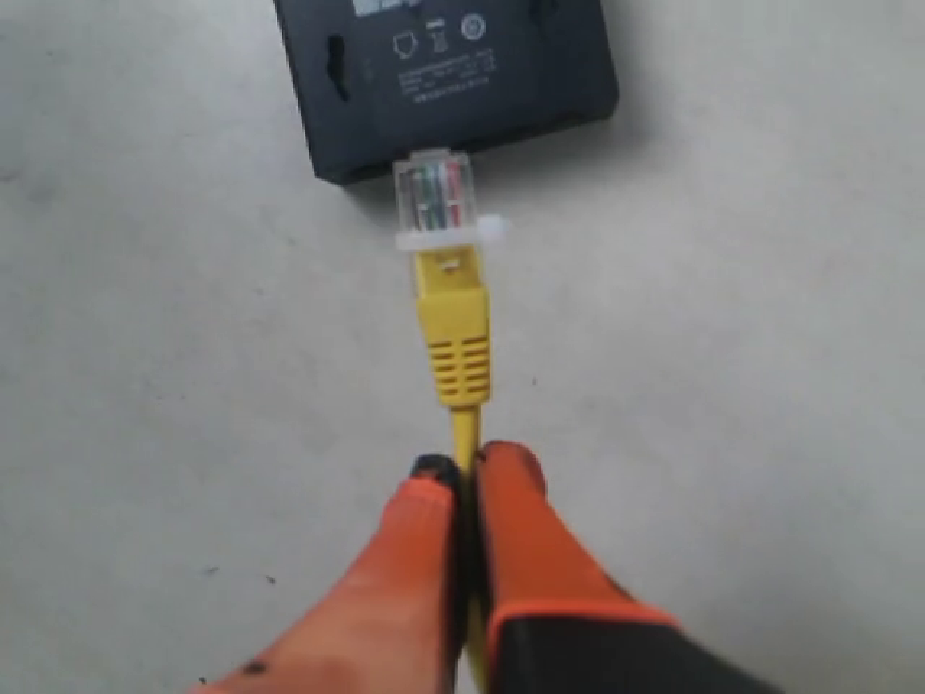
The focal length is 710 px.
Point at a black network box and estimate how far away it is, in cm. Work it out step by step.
Pixel: (396, 78)
Edges: (297, 95), (604, 23)
Apparent span = sqrt((604 - 297)^2 + (95 - 23)^2) = 315 px
Physical span: about 8.1 cm
Depth = focal length * physical span / apparent span = 710 * 8.1 / 315 = 18.3 cm
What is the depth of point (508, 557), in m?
0.083
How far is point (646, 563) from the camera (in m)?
0.211
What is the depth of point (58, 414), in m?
0.231
